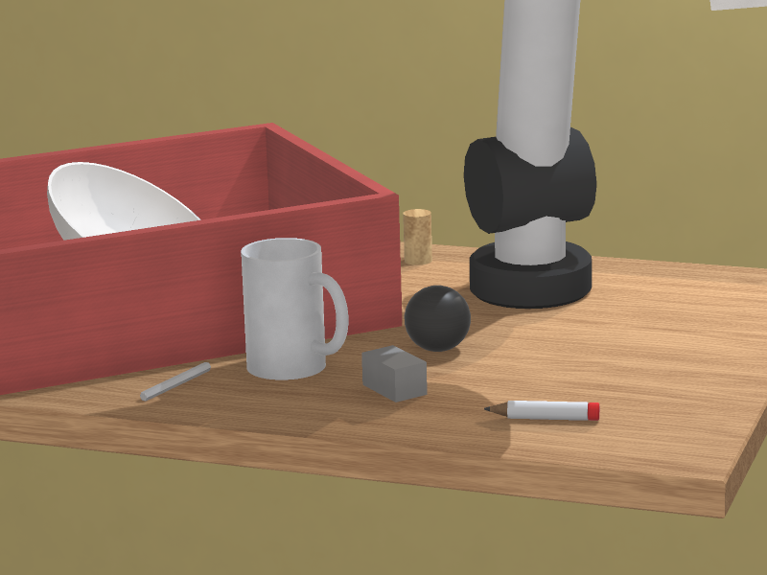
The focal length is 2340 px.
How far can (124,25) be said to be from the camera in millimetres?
2648

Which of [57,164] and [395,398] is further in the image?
[57,164]

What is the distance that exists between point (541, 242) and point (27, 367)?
480 mm

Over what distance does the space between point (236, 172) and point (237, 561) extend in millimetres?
701

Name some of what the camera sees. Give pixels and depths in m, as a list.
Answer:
- marker [547, 410]: 1.828 m
- mug [288, 309]: 1.920 m

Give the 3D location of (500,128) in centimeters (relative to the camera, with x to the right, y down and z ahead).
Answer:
(10.4, -14.1, 207.7)

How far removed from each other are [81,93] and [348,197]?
68.8 cm

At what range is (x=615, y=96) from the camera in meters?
2.481

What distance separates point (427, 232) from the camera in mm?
2224

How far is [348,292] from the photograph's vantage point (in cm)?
203.1

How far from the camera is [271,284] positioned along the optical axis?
1.914 metres

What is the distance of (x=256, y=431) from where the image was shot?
1829 mm

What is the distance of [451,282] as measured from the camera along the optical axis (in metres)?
2.177

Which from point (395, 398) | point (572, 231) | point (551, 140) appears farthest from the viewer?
point (572, 231)

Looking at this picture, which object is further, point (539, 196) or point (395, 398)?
point (539, 196)

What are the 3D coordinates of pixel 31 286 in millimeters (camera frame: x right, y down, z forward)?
(-288, -1, 1909)

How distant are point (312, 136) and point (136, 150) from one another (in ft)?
1.380

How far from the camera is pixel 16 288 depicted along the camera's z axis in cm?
190.5
